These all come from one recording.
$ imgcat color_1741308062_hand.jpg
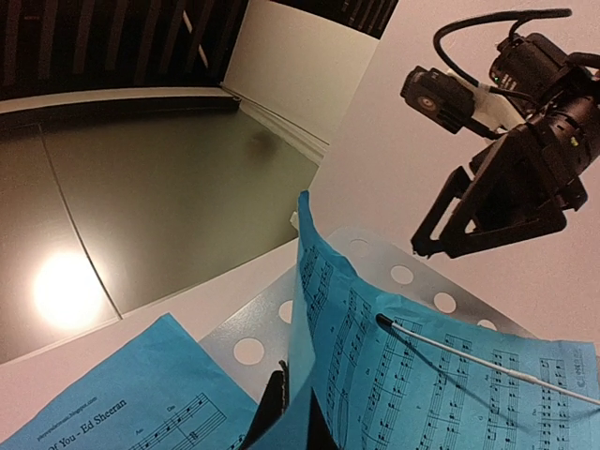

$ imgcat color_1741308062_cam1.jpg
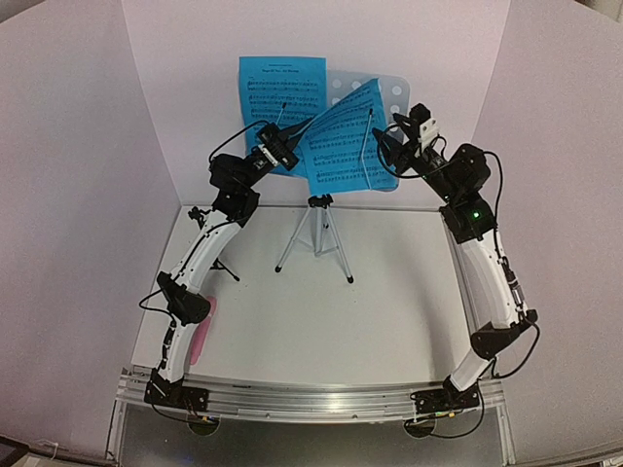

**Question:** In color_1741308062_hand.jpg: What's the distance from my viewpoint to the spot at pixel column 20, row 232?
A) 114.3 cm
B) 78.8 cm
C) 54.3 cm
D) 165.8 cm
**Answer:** C

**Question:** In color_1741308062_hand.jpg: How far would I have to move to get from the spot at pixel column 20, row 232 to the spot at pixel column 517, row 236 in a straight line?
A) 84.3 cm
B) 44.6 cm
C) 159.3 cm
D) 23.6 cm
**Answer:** A

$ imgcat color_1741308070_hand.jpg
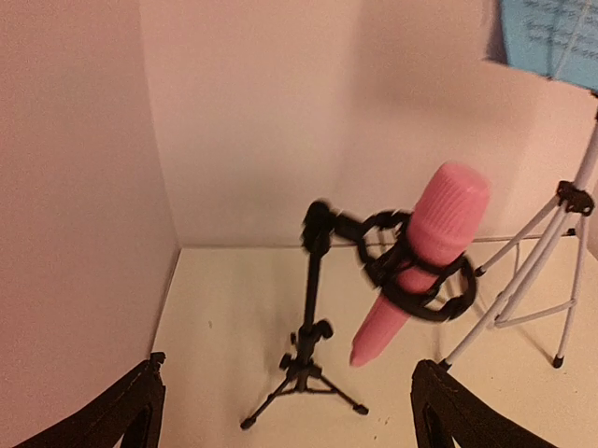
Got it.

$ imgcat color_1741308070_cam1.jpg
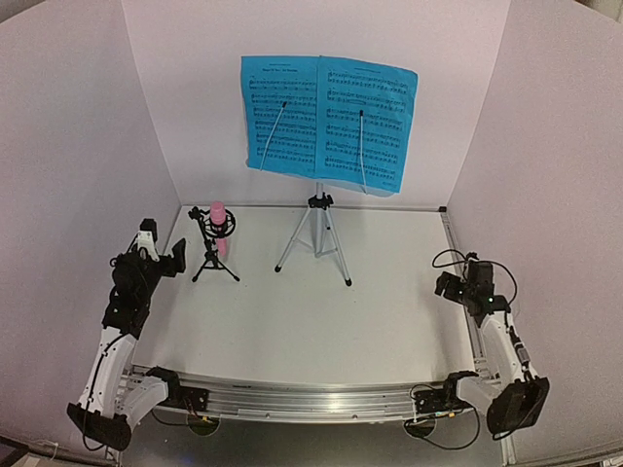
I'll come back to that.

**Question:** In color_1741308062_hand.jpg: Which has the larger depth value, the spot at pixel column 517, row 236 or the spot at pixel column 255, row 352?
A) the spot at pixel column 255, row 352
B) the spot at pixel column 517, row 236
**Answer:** A

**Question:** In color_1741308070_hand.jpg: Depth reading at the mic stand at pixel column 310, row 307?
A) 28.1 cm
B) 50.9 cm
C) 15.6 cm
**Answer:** A

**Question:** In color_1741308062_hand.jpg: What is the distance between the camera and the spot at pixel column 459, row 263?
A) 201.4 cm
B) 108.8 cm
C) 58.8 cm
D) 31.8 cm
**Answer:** C

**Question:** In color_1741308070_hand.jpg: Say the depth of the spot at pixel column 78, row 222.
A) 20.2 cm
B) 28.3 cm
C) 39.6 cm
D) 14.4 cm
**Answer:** B

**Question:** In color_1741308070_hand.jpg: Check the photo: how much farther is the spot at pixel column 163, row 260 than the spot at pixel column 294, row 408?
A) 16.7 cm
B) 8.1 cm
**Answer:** A

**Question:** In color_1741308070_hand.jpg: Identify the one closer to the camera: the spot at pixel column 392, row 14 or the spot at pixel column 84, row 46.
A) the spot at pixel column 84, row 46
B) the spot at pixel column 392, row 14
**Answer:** A

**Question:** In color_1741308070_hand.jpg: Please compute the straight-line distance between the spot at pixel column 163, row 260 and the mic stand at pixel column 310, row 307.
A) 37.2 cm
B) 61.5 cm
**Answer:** A

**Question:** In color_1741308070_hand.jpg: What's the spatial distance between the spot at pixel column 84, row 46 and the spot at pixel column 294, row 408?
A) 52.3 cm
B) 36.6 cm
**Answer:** A

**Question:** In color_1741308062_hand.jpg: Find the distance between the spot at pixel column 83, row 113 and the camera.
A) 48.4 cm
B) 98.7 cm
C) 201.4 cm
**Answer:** B

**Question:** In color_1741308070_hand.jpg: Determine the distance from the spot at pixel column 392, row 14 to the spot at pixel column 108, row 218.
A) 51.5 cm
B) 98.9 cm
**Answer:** A

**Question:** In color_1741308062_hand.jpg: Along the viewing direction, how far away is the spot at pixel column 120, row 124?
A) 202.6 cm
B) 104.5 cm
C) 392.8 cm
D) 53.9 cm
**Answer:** B

